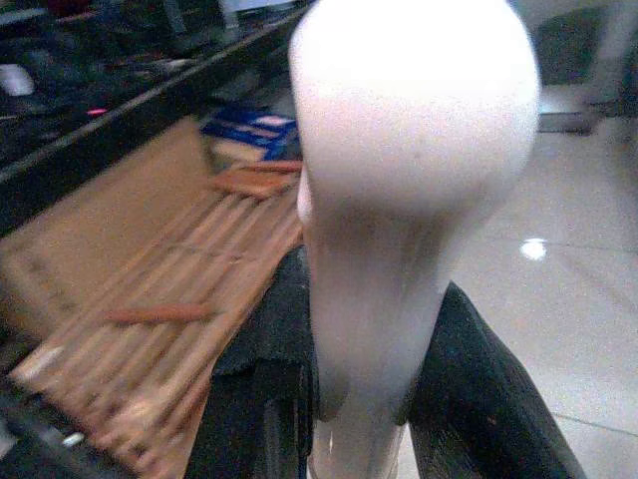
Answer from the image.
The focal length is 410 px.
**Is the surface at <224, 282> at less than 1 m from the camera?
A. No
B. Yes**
B. Yes

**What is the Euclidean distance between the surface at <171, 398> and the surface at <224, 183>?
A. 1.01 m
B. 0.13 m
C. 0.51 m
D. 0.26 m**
C. 0.51 m

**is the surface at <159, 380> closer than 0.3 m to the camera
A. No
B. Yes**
A. No

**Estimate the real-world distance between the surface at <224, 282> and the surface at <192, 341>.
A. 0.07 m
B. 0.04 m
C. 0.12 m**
C. 0.12 m

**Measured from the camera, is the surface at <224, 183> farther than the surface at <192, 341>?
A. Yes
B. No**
A. Yes

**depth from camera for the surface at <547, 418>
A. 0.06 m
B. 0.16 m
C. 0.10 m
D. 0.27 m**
A. 0.06 m

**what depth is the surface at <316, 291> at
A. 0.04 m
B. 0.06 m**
B. 0.06 m

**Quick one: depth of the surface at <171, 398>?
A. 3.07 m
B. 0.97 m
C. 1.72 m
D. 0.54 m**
D. 0.54 m

